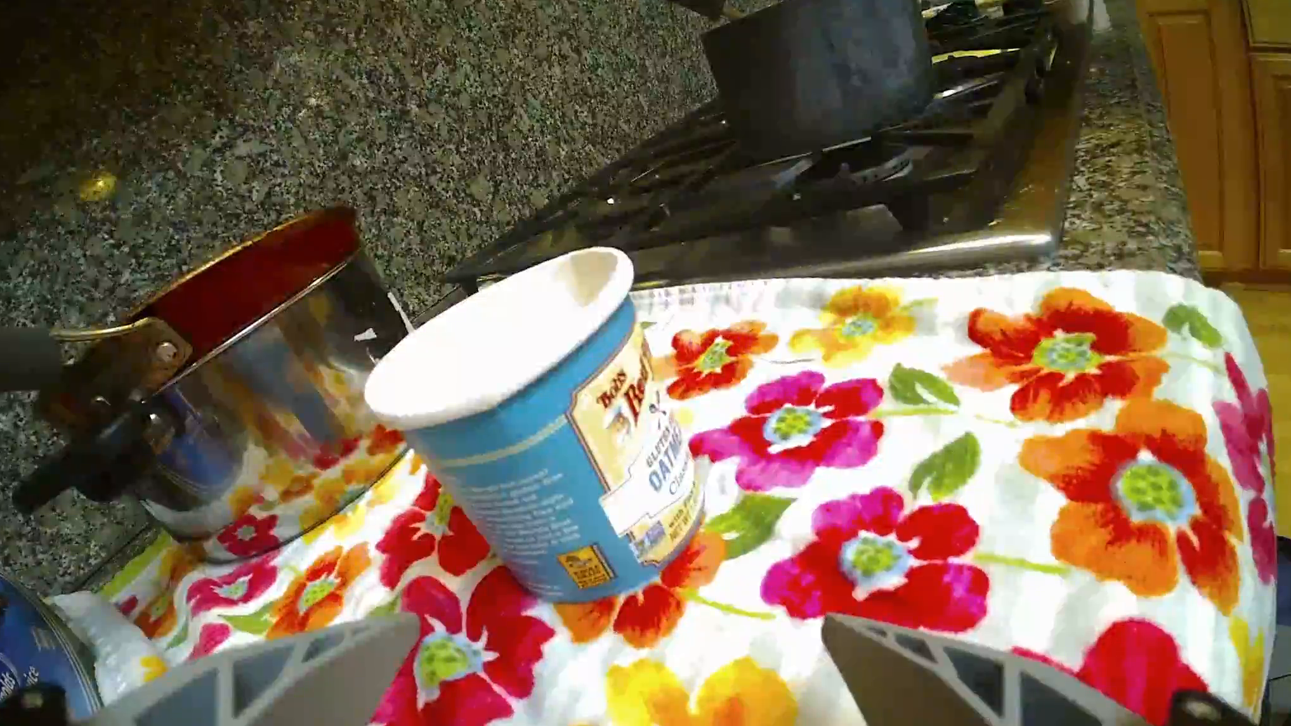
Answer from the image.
What's the overall length of the cup at (525, 395) in millimetres?
I'd guess 112 mm.
